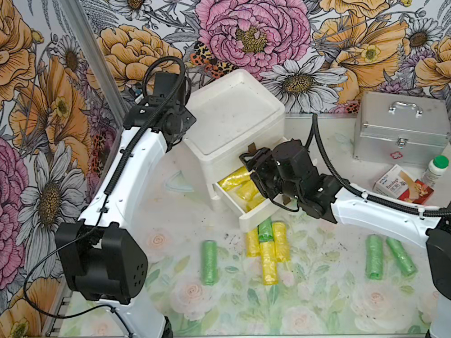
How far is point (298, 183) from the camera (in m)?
0.653
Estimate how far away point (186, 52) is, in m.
1.080
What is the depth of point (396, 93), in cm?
121.7
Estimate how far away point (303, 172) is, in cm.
65.3
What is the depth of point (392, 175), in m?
1.031
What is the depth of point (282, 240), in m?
0.919
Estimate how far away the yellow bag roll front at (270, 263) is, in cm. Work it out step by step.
Endpoints: (268, 241), (271, 285)
Physical span ≈ 10.9 cm
Span in the image = sqrt((271 - 268)^2 + (285 - 241)^2) = 44 px
Focal length ≈ 340 px
Distance = focal length * physical span / span in the image = 340 * 10.9 / 44 = 84.2 cm
